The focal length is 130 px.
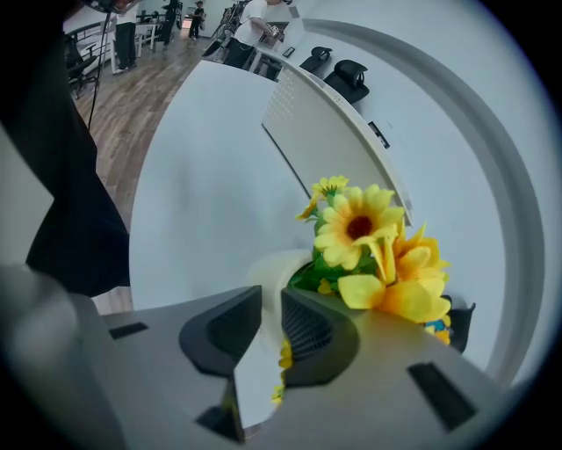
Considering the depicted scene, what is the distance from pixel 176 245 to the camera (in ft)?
0.407

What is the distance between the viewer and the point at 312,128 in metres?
0.165

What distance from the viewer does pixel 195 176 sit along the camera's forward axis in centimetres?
15.3

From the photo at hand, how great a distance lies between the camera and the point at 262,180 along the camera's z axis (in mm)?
196

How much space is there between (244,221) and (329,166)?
14.0 cm

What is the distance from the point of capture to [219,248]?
0.469 ft

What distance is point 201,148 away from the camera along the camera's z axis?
168mm

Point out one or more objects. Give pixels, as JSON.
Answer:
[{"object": "sunflowers", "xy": [364, 232]}, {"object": "cream pot", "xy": [271, 263]}]

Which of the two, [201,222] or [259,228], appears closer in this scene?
[201,222]

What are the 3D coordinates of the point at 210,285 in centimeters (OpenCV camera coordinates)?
(-7.1, 6.6, 12.7)

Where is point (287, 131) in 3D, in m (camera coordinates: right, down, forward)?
(0.019, -0.159, 0.201)

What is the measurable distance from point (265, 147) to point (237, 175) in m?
0.089

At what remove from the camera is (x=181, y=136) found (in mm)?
161

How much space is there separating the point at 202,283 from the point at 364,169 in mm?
228

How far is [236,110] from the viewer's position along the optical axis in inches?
8.85

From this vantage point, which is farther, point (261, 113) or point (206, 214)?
point (261, 113)

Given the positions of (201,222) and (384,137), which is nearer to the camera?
(201,222)

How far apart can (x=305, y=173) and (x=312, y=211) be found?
0.115 meters
